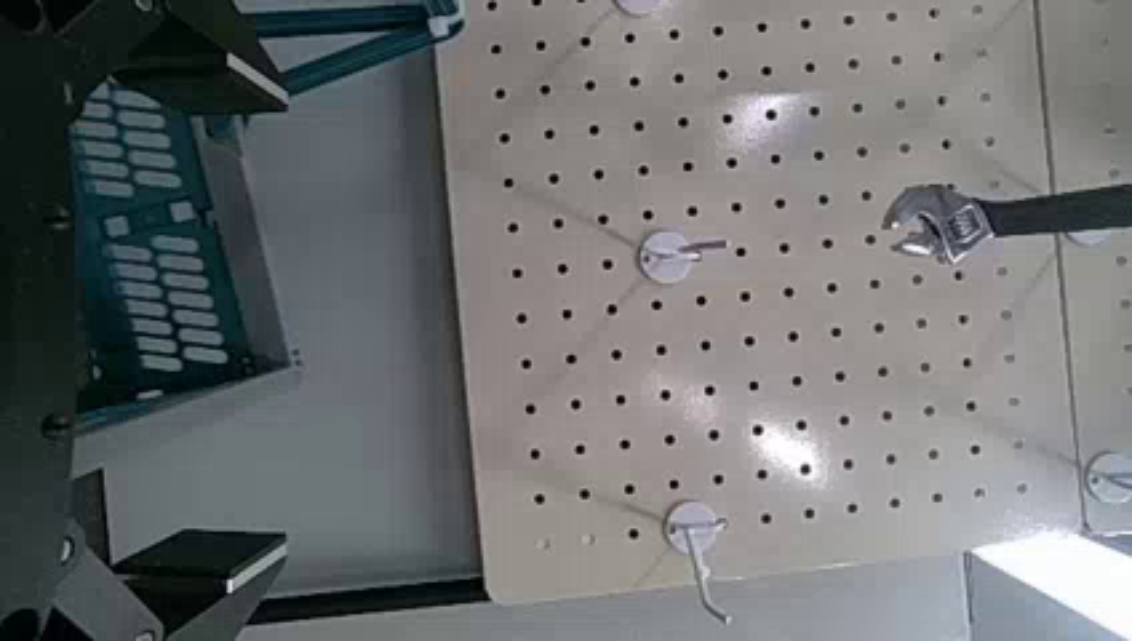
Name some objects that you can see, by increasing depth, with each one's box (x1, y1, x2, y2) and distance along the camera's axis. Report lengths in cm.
- white pegboard hook: [638, 232, 729, 286]; 36.9 cm
- beige pegboard: [441, 0, 1081, 601]; 37.1 cm
- white pegboard hook: [665, 502, 734, 625]; 37.1 cm
- white pegboard hook: [1065, 230, 1116, 248]; 38.0 cm

